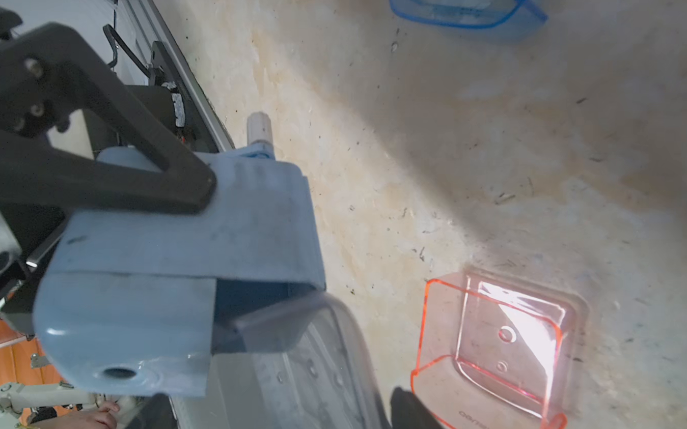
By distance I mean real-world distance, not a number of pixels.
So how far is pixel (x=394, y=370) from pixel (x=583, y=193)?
14 centimetres
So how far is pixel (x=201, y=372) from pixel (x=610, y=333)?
15 centimetres
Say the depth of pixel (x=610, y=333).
15 centimetres
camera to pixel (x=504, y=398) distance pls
18 centimetres
